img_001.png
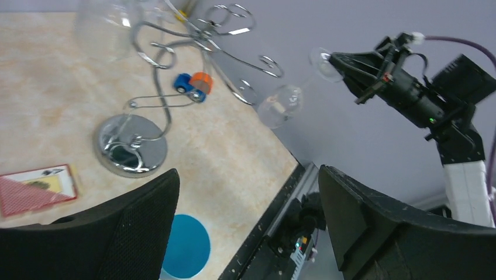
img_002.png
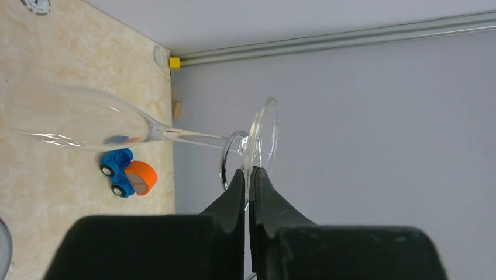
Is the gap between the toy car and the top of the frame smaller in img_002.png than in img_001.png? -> no
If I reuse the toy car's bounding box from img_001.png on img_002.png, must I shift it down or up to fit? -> down
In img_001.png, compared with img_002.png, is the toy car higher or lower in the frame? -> higher
